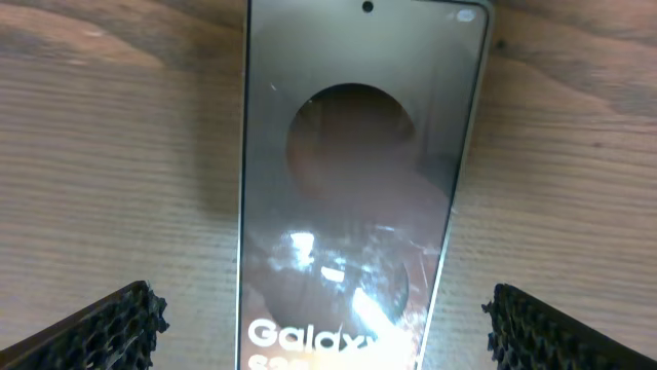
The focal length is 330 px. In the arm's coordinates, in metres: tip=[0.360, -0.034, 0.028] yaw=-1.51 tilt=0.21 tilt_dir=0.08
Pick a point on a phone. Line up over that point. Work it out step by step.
Phone: pixel (349, 185)
Spot straight below the gripper: (328, 254)
Gap right in the image ≈ 0.007 m
Gap up in the image ≈ 0.028 m
Image right, in the arm's axes = (cos(yaw), sin(yaw)) = (cos(-1.51), sin(-1.51)) = (0.061, -0.998)
Image up, in the arm's axes = (-sin(yaw), cos(yaw)) = (0.998, 0.061)
Move = gap right * image right + gap up * image up = 0.007 * (0.061, -0.998) + 0.028 * (0.998, 0.061) = (0.028, -0.005) m
Target = tip + move = (0.360, -0.034) + (0.028, -0.005) = (0.388, -0.039) m
Distance to move = sqrt(0.028^2 + (-0.005)^2) = 0.028 m
Lined up already (within 0.02 m)? 0.028 >= 0.02, so no
